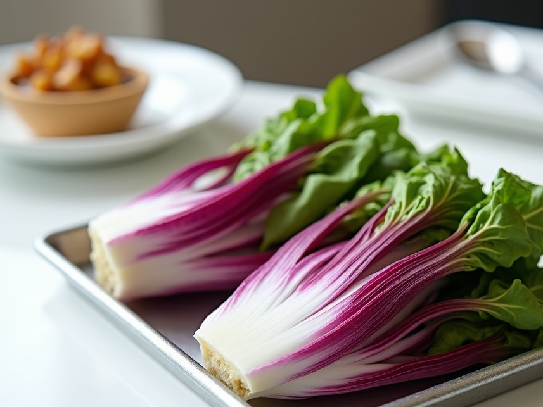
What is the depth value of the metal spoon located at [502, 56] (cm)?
approximately 114.4cm
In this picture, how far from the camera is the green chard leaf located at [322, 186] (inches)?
approximately 29.0in
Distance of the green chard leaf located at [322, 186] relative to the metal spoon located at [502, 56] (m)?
approximately 0.456m
